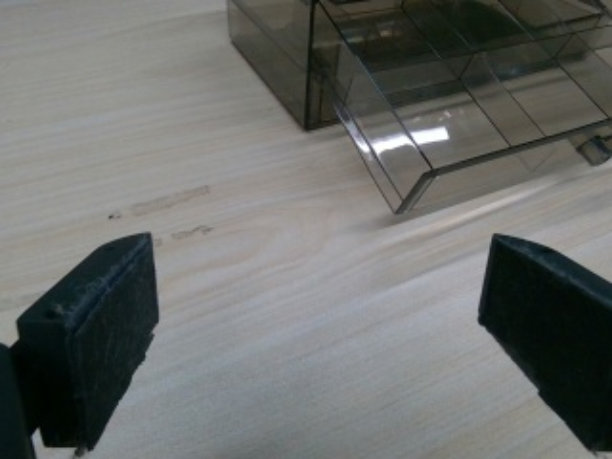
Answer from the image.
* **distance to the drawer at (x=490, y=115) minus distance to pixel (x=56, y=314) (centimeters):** 20.5
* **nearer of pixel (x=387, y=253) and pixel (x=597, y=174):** pixel (x=387, y=253)
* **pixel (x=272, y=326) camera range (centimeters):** 16.5
